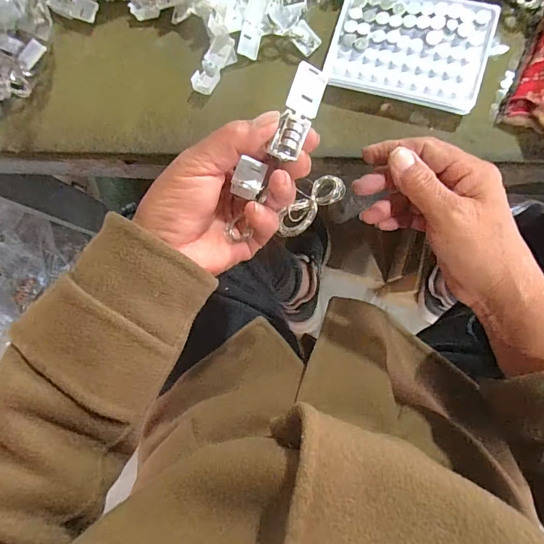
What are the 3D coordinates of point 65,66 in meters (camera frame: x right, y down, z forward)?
(-0.204, -0.203, 0.378)

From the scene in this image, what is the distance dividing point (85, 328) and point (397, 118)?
30.2 centimetres

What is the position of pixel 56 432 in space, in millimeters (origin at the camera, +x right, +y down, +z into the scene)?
(-125, 93, 221)

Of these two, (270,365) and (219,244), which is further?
(270,365)

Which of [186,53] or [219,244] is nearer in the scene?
[219,244]

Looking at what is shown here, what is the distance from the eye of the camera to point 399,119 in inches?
13.38

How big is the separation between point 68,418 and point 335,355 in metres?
0.212

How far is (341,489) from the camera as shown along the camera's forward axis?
0.164m

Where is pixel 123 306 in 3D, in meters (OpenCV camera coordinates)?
(-0.087, 0.020, 0.223)

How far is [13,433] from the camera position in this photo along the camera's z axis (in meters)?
0.211

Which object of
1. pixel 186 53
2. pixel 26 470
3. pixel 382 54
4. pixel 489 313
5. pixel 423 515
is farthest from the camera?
pixel 186 53

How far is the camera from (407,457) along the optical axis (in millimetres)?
175

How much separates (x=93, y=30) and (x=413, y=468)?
1.490 feet

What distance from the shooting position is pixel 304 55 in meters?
0.354

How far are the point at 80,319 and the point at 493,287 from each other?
0.815 ft

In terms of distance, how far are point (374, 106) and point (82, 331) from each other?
29.5cm

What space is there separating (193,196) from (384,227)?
0.166m

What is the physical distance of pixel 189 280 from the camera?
9.34 inches

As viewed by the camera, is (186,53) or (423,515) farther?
(186,53)

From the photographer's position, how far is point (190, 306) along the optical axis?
9.79 inches

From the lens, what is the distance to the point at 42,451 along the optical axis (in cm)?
21.6

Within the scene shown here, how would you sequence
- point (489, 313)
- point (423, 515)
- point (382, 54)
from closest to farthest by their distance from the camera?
1. point (423, 515)
2. point (489, 313)
3. point (382, 54)

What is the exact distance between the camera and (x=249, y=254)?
0.892 feet
